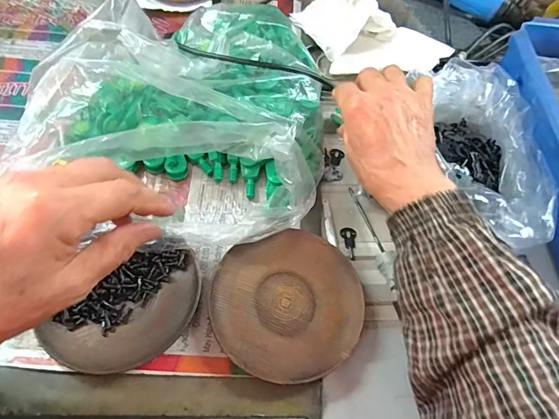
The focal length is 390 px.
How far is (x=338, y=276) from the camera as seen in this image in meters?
0.314

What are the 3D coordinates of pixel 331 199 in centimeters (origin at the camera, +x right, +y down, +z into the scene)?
(4.8, -0.9, 36.3)

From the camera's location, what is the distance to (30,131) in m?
0.313

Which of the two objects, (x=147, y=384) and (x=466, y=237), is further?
(x=147, y=384)

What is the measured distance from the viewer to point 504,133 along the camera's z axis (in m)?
0.376

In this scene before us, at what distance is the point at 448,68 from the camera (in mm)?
392

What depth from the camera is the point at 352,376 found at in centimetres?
29.2

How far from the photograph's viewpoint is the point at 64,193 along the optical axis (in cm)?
18.5

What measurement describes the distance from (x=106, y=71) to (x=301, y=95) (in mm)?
177

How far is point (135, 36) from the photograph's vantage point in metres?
0.302

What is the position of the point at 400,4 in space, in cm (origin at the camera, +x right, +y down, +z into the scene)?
(15.3, -25.8, 48.8)

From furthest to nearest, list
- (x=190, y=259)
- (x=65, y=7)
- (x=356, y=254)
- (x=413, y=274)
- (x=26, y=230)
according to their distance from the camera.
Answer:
(x=65, y=7), (x=356, y=254), (x=190, y=259), (x=413, y=274), (x=26, y=230)

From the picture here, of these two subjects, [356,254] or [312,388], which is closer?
[312,388]

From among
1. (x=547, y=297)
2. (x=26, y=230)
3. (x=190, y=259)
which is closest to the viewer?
(x=26, y=230)

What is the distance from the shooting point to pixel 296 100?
38.0 centimetres

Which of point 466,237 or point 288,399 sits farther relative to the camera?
point 288,399

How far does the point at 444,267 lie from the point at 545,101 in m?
0.222

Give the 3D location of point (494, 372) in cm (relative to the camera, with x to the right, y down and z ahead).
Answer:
(12.2, 9.2, 22.2)

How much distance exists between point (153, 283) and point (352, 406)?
0.173 m

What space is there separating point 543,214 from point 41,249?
0.377m

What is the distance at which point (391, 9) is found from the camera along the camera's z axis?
497 millimetres

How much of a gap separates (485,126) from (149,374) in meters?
0.382

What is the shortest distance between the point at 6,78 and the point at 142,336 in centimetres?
32.0
